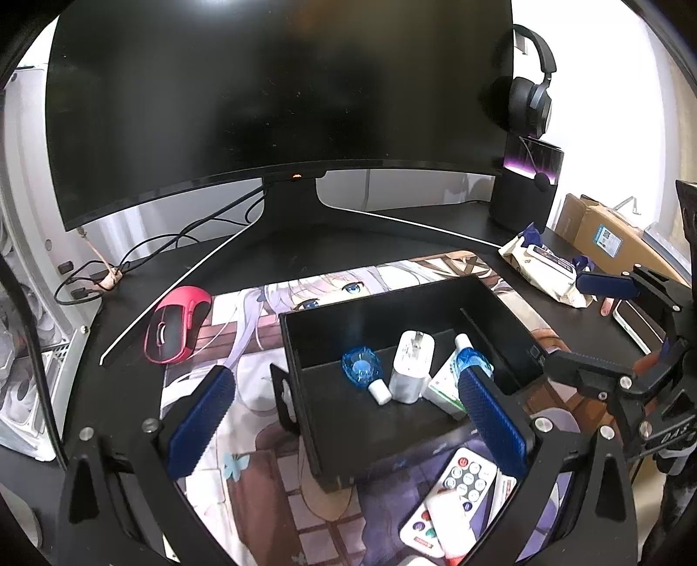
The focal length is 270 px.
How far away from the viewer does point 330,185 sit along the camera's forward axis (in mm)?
459

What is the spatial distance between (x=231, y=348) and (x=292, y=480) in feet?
0.478

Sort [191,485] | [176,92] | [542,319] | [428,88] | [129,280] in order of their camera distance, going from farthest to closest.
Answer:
[129,280] → [542,319] → [428,88] → [176,92] → [191,485]

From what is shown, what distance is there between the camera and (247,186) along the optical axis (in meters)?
0.419

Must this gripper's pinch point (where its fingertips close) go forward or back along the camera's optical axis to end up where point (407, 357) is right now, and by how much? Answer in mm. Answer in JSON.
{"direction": "forward", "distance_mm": 57}

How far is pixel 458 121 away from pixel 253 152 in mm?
247

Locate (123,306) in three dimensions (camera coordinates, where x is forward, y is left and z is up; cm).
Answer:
(29.3, 33.0, -2.5)

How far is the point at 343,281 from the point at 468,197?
481 millimetres

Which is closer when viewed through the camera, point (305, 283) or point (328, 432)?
point (328, 432)

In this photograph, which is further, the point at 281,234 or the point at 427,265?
the point at 281,234

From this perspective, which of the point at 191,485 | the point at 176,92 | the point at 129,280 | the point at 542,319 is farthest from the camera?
the point at 129,280

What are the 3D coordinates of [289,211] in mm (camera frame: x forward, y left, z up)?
(426, 97, 131)

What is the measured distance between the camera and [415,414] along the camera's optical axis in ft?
0.640

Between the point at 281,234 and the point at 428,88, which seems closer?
the point at 428,88

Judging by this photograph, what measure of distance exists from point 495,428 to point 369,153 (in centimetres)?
27.8

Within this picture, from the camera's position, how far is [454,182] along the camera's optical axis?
0.570 meters

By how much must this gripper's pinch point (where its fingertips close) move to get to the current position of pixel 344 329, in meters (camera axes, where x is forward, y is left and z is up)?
(0.083, 0.002, 0.003)

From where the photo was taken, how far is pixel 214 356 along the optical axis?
0.239 m

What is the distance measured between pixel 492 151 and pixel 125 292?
1.957 feet

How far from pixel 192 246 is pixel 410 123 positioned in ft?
1.319

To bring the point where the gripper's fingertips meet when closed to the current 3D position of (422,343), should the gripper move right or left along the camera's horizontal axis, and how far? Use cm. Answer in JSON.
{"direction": "right", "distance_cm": 5.8}

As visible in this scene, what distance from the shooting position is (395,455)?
0.368 feet

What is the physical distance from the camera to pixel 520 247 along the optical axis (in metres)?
0.350

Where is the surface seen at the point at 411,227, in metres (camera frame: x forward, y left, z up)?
(0.419, -0.104, 0.100)

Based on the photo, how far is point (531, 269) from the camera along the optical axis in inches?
12.65

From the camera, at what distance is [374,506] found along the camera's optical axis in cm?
13.9

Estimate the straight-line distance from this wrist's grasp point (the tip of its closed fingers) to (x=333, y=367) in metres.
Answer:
0.108
